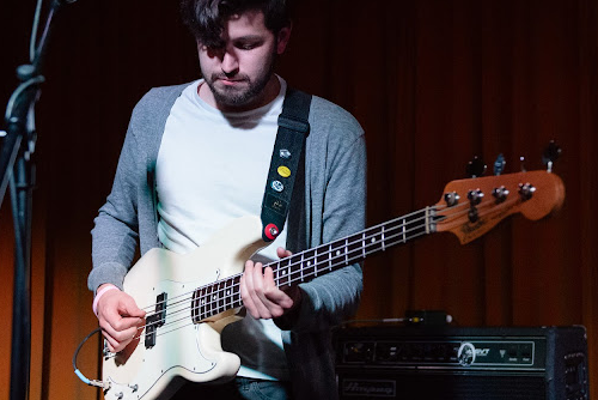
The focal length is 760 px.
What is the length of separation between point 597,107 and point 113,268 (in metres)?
2.88

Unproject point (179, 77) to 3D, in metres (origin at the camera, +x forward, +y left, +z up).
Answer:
(4.37, 0.68, 0.70)

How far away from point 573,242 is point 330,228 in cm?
250

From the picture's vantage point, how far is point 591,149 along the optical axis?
3.79 metres

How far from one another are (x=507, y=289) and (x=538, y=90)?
106 centimetres

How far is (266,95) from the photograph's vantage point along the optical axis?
181 cm

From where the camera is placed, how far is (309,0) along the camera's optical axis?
4.78 meters

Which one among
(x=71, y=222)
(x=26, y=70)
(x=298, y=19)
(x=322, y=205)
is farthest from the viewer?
(x=298, y=19)

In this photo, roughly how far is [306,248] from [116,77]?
255cm

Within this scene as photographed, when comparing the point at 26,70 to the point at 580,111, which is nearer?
the point at 26,70

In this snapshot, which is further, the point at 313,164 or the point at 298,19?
the point at 298,19

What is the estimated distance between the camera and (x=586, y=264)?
3.69 m

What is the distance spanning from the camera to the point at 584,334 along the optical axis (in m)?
2.41

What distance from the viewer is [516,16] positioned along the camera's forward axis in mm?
4070

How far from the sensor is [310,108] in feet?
5.82

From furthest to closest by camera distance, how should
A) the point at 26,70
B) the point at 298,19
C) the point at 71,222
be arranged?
the point at 298,19, the point at 71,222, the point at 26,70

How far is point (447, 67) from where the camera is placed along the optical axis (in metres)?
4.28

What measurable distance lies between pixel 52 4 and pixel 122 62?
2809 mm

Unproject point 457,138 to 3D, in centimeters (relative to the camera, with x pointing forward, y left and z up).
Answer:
(418, -88, 34)

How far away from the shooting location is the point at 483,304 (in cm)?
404

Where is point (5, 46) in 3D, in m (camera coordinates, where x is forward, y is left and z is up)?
(3.42, 1.30, 0.68)

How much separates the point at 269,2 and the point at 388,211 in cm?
276

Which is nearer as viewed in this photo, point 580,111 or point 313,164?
point 313,164
